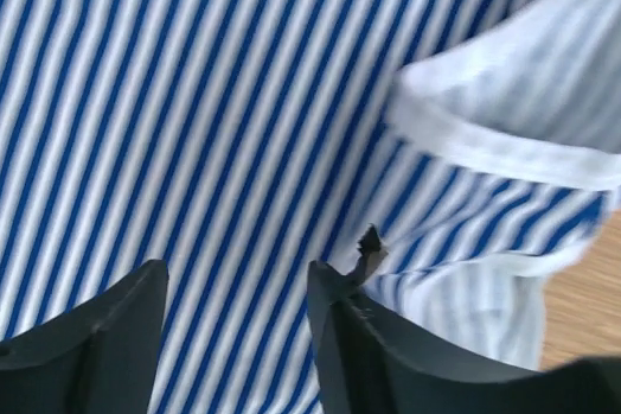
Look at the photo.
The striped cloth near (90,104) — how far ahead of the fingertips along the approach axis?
approximately 5.8 cm

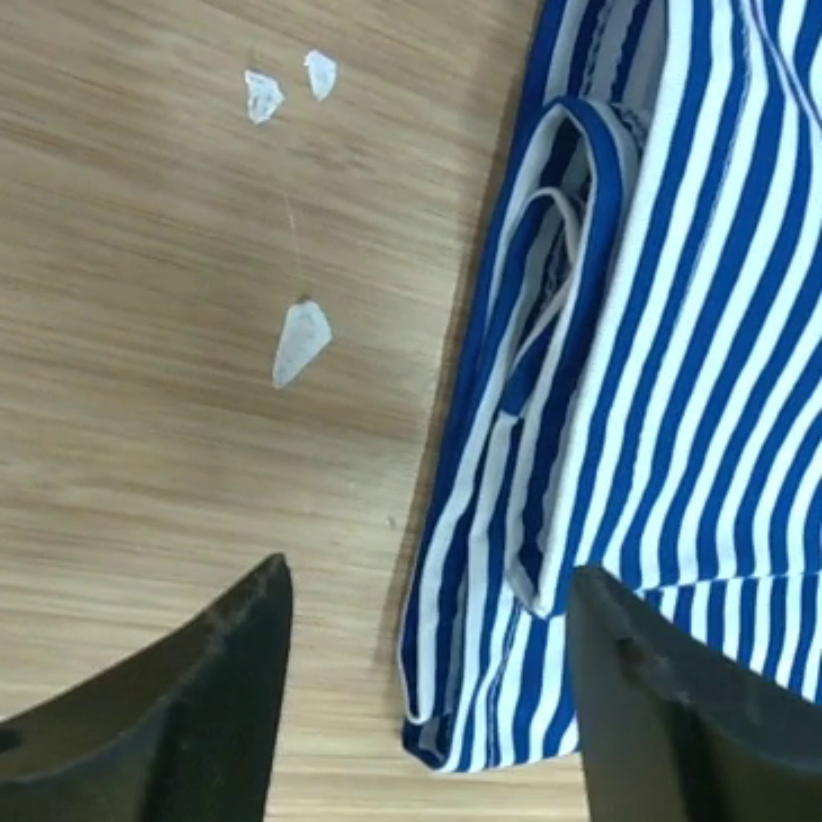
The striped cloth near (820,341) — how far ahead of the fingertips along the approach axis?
approximately 5.9 cm

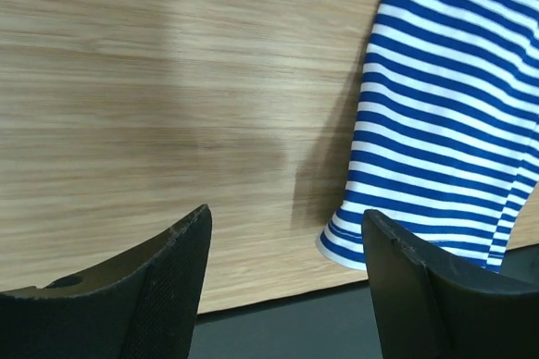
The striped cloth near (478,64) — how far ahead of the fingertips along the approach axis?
approximately 8.8 cm

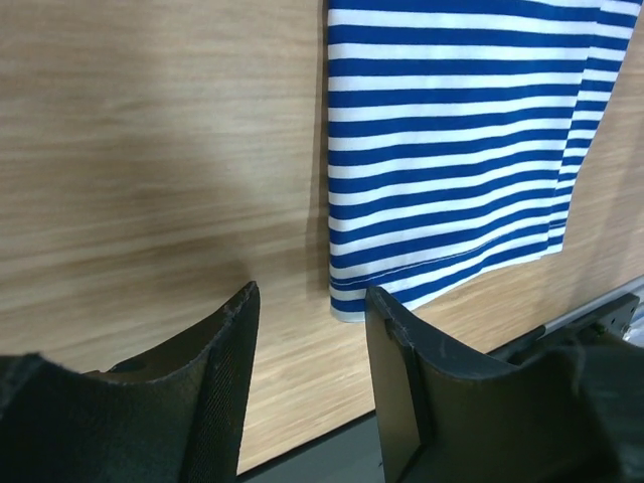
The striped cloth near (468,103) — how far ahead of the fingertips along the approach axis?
approximately 7.1 cm

